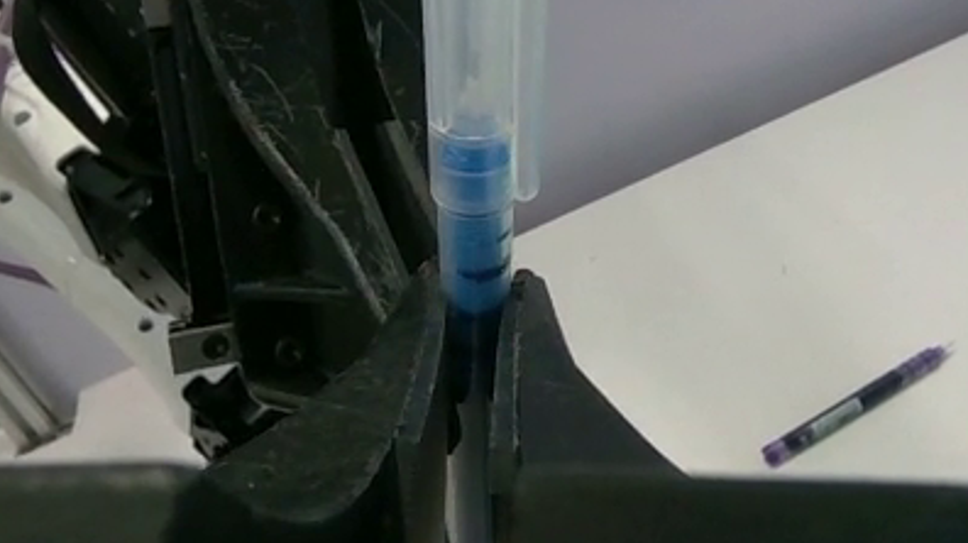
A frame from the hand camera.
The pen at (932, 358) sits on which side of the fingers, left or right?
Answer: right
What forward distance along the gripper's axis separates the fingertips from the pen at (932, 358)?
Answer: 177 millimetres
